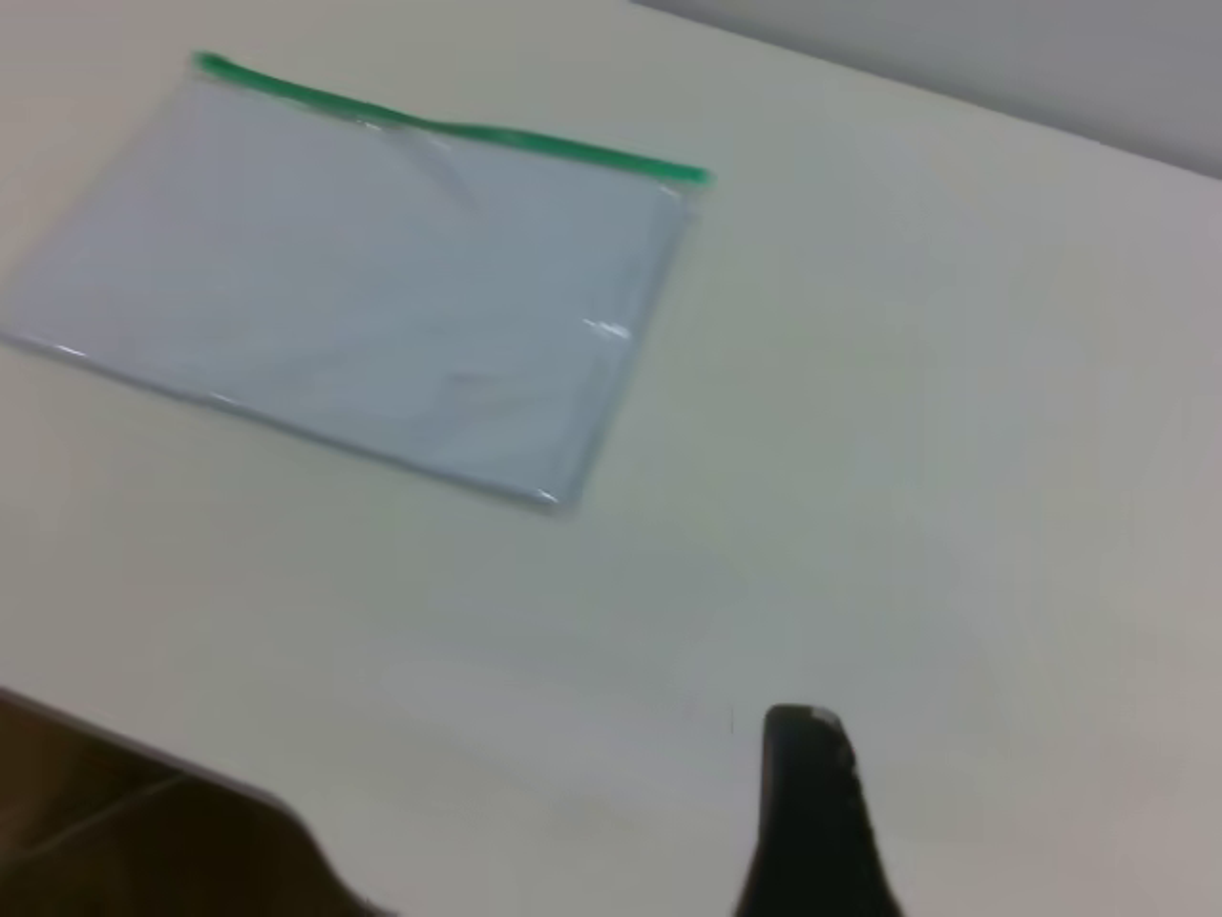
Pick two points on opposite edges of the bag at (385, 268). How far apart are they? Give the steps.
Physical size: about 31.9 cm
Endpoints: (96, 180), (638, 345)
Apparent size = sqrt((638 - 96)^2 + (345 - 180)^2) = 567 px
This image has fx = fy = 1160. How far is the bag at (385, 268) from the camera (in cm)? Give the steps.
Depth = focal length * physical size / apparent size = 1160 * 31.9 / 567 = 65.3 cm
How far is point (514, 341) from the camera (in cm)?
61.1
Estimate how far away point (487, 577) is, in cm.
53.5
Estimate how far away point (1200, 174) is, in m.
0.713
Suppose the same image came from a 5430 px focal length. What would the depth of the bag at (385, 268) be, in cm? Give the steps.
Depth = focal length * physical size / apparent size = 5430 * 31.9 / 567 = 305.5 cm
